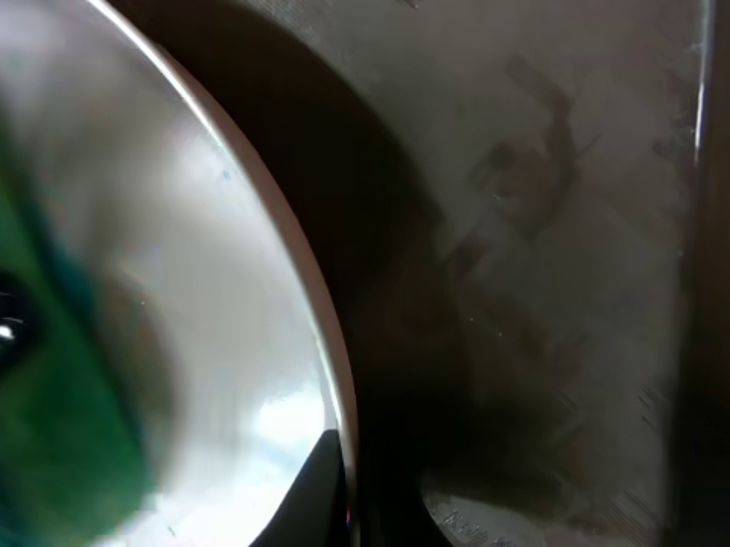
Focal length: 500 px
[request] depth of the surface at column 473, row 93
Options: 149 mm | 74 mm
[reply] 74 mm
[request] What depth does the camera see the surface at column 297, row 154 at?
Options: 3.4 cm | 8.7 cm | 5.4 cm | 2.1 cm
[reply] 8.7 cm
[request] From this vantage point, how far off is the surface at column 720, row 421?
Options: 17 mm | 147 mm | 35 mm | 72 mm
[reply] 72 mm
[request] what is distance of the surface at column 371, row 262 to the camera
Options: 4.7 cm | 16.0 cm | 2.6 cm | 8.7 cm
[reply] 8.7 cm
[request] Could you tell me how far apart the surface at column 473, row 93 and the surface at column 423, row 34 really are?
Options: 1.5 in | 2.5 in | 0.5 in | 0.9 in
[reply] 0.5 in
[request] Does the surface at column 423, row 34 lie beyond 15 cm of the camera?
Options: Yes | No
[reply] No
